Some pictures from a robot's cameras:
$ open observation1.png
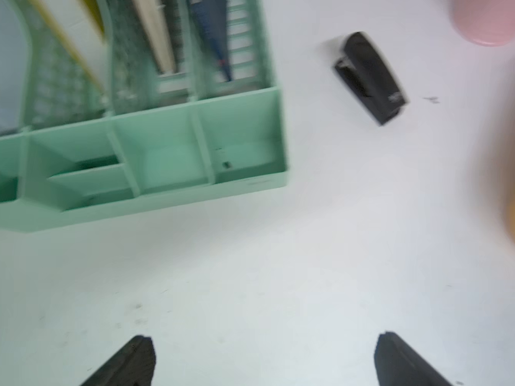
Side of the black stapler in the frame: right.
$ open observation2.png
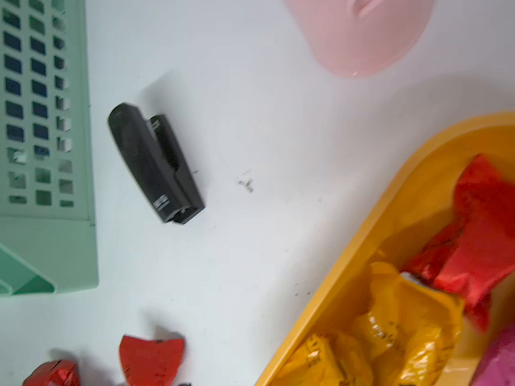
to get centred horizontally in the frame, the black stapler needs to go right.
